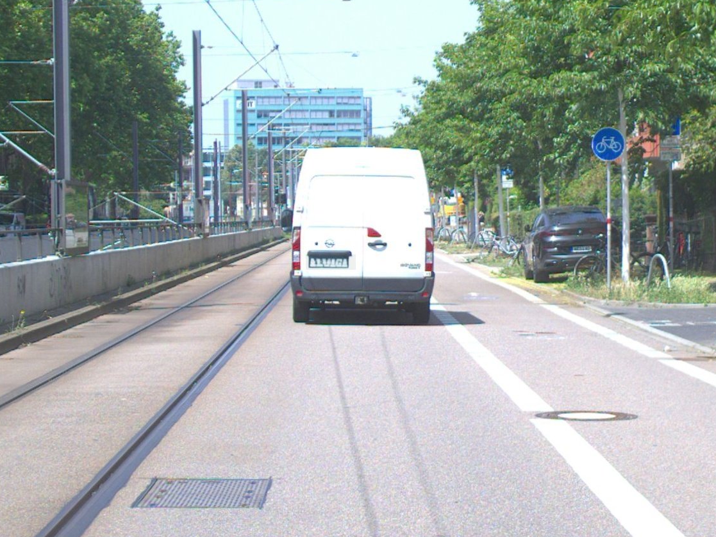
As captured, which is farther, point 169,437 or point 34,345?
point 34,345

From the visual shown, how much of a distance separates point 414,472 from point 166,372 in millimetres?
8321

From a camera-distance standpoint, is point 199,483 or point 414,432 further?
point 414,432

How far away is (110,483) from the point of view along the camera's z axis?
12831 mm

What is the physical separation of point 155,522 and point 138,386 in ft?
27.4

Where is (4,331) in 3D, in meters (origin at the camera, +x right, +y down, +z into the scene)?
(-4.17, 0.74, 25.94)

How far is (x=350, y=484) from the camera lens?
12.6m

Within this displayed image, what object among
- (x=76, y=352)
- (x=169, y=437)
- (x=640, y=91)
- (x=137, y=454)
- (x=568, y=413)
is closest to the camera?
(x=137, y=454)

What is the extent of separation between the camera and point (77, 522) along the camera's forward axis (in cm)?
1104

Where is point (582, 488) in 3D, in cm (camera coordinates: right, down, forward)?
(128, 125, 1253)

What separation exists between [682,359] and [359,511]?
1298 cm

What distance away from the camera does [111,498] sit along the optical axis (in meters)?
12.1

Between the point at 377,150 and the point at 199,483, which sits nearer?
the point at 199,483

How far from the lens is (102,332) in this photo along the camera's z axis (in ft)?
94.6

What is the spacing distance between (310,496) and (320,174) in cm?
1837

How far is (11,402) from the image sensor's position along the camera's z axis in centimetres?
1819

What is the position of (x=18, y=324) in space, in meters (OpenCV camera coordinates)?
(-4.11, 0.67, 26.61)

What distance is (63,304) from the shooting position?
1253 inches

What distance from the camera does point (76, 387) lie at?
19.7 meters

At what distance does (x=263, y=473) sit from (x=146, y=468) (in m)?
0.74

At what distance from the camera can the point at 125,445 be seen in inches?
570

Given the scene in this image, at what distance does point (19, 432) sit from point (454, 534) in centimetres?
554

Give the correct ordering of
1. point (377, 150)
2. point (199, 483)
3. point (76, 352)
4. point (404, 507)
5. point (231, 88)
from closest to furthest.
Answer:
point (404, 507) → point (199, 483) → point (76, 352) → point (377, 150) → point (231, 88)
